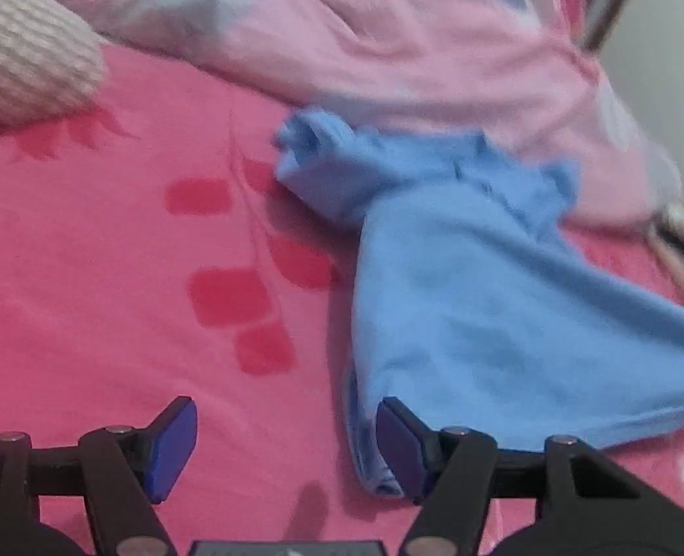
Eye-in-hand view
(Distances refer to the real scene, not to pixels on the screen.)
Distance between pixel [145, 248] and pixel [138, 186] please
approx. 2.4 inches
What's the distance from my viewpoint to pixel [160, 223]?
approx. 10.6 inches
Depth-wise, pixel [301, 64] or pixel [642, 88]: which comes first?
pixel [301, 64]
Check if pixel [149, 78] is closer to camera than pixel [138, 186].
no
